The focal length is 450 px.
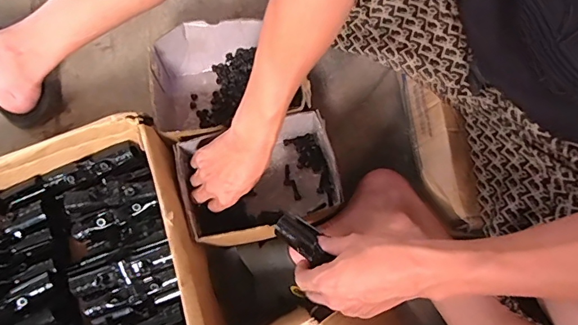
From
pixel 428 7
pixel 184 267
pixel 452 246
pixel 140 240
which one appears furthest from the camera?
pixel 140 240

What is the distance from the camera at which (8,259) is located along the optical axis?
1.885ft

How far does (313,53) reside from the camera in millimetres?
454

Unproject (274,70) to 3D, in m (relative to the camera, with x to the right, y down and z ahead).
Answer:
(-0.015, -0.096, 0.463)

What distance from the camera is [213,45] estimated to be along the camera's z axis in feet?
2.213

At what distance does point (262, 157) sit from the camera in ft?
1.771

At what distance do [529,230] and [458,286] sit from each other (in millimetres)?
74

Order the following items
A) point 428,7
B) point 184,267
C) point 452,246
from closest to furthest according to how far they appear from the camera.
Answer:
point 452,246 < point 428,7 < point 184,267

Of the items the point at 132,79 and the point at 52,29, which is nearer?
the point at 52,29

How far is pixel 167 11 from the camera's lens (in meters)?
0.734

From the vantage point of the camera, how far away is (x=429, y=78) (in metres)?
0.479

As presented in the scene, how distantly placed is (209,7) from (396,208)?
0.443 metres

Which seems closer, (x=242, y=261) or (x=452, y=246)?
(x=452, y=246)

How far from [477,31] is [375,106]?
28.3 centimetres

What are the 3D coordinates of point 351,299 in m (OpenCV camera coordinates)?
(0.058, 0.126, 0.412)

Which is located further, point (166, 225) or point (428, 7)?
point (166, 225)

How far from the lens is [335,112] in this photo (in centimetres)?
67.7

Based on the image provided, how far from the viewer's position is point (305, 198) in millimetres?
647

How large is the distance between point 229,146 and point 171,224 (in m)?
0.113

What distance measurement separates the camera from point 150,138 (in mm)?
545

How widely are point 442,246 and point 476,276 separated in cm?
3.5

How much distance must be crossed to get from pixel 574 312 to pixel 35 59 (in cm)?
70.3

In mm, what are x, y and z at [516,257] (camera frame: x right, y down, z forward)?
(181, 76, 355)
